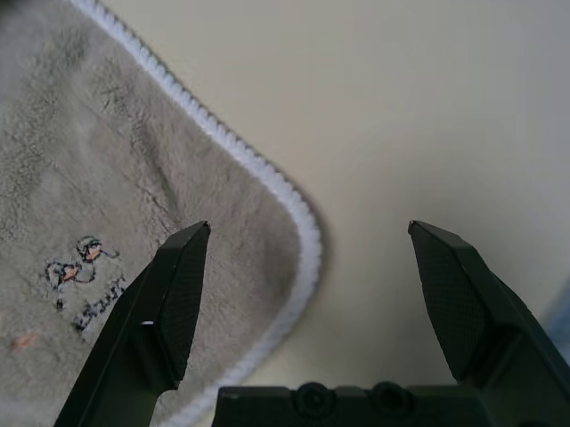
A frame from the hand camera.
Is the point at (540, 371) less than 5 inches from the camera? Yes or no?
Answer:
Yes.
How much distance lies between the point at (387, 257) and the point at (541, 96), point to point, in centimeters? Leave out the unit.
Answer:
11.3
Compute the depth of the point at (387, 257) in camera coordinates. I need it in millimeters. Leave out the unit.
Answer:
183
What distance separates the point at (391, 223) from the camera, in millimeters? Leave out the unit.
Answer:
182
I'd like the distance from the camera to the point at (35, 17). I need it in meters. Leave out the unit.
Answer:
0.177
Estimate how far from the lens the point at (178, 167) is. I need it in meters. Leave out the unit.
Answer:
0.180
